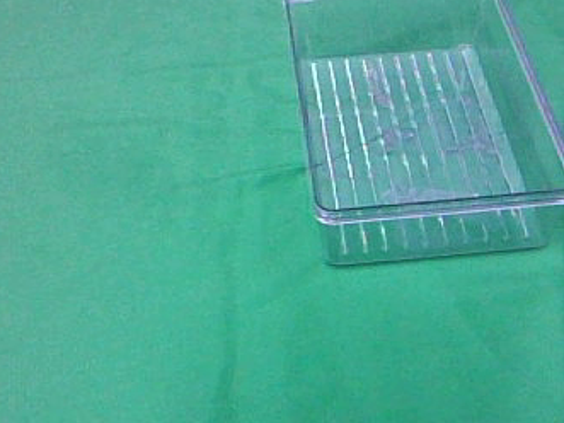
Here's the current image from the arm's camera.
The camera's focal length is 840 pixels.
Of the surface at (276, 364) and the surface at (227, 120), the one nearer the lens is the surface at (276, 364).
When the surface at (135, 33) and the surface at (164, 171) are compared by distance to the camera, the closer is the surface at (164, 171).
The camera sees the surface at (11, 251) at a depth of 462 millimetres.
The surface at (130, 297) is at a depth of 439 millimetres.
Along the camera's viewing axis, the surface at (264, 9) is 596 millimetres out.
